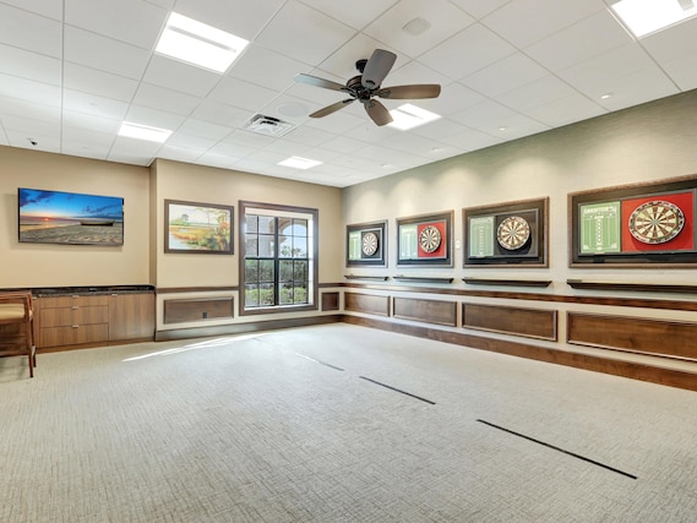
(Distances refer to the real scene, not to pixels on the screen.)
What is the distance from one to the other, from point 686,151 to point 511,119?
186 centimetres

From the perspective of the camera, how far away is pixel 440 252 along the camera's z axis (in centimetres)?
671

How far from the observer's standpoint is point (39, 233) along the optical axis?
5.81 metres

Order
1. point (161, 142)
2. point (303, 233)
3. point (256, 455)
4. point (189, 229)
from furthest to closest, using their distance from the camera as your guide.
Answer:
point (303, 233) → point (189, 229) → point (161, 142) → point (256, 455)

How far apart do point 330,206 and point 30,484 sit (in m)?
7.28

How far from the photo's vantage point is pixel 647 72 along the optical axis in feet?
12.4

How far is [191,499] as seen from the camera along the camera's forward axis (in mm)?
2085

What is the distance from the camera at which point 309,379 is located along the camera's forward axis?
431 cm

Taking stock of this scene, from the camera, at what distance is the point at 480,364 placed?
5080 mm

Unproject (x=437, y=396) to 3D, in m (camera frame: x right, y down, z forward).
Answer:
(0.91, 1.38, 3.79)

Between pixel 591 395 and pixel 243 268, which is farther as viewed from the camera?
pixel 243 268

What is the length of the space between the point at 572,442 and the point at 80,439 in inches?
148

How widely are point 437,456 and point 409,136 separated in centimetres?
428

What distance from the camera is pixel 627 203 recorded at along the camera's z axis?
4610 mm

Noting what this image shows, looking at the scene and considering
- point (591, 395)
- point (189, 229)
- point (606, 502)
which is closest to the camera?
point (606, 502)

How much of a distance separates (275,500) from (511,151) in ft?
18.4

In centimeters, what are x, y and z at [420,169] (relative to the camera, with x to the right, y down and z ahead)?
(138, -177, 712)

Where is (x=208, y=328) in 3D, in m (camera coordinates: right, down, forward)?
(-2.66, 1.28, 6.84)

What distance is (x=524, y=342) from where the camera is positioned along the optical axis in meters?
5.50

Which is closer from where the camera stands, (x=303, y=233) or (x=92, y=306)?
(x=92, y=306)

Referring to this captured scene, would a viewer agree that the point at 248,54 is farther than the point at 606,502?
Yes

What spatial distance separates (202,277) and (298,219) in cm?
256

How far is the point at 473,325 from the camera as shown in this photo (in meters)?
6.13
